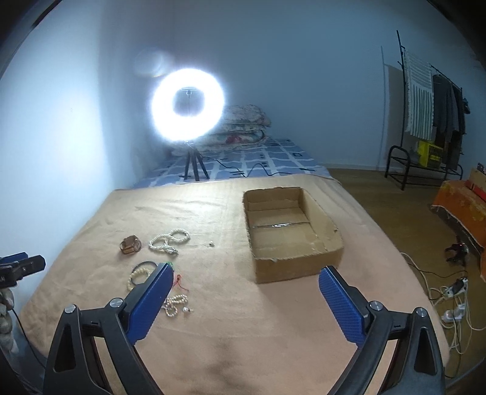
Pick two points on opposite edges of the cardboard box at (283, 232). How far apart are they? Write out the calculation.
Actual size ≈ 19.3 cm
Opposite edges: (248, 238), (335, 224)
Size in pixels = √((335 − 248)² + (238 − 224)²) = 88 px
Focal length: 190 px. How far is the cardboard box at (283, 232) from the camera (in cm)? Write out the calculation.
Depth = focal length × actual size ÷ size in pixels = 190 × 19.3 ÷ 88 = 41.7 cm
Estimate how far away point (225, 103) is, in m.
1.50
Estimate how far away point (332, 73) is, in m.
1.29
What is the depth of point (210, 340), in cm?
23.1
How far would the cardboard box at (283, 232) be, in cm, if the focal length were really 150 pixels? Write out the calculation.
Depth = focal length × actual size ÷ size in pixels = 150 × 19.3 ÷ 88 = 32.9 cm
